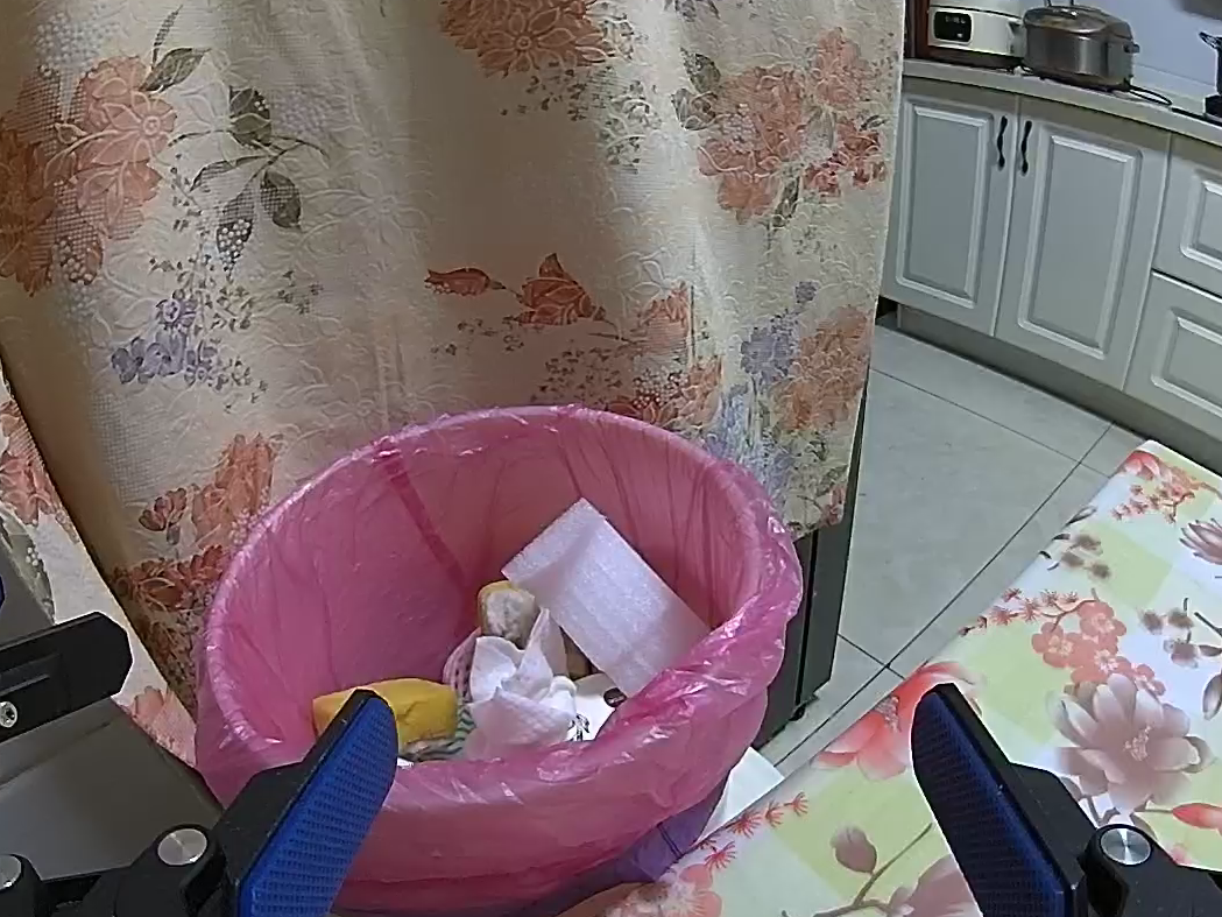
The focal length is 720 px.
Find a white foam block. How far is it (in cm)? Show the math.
Location: (590, 578)
Edges: (568, 635), (645, 563)
Apparent size = sqrt((645 - 568)^2 + (635 - 563)^2) = 105 px
Actual size: about 5.0 cm
Depth = focal length * actual size / apparent size = 720 * 5.0 / 105 = 34.3 cm
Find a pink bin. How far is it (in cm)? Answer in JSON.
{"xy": [357, 578], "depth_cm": 36.2}
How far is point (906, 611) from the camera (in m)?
1.138
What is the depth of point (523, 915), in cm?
23.6
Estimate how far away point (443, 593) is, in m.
0.415
